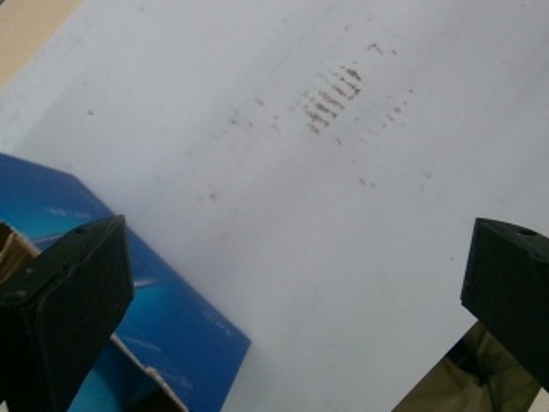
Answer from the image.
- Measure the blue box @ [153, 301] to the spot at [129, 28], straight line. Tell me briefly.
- roughly 281 mm
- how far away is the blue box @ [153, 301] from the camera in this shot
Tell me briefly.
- About 267 mm from the camera.
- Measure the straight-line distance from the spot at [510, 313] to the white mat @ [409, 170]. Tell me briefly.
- Looks like 288 mm.
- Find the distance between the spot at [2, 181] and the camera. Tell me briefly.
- 235 mm, roughly.
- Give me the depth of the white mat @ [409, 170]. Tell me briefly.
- 354 mm or so.
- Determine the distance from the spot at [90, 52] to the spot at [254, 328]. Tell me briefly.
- The distance is about 325 mm.
